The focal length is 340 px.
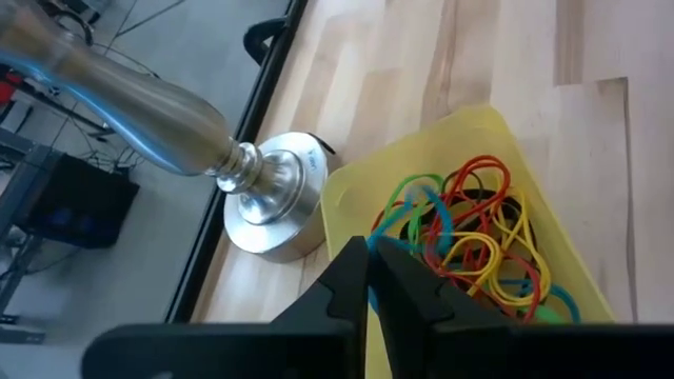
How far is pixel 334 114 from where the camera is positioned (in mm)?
371

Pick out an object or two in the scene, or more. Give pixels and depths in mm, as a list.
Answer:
- bin [590,284]: 154 mm

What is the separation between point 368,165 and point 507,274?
0.112 m

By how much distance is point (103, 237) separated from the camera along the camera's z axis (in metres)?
2.279

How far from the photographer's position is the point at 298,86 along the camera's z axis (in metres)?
0.426

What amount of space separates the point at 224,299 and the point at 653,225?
344 millimetres

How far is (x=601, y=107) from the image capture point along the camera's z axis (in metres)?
0.230

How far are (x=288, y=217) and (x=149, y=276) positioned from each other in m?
2.002

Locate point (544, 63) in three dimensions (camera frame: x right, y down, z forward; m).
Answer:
(0.161, -0.101, 0.265)

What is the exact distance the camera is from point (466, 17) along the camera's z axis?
12.90 inches

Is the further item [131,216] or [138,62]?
[138,62]

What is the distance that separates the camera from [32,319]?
2.434 m

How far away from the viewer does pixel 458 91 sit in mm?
298

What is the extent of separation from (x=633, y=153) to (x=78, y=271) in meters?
3.043

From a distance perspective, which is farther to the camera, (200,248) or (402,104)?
(200,248)

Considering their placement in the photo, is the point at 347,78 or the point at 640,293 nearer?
the point at 640,293

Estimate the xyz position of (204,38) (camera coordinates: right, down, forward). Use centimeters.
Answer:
(-112.9, -129.0, 282.9)

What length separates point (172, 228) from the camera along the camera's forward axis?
2.008m
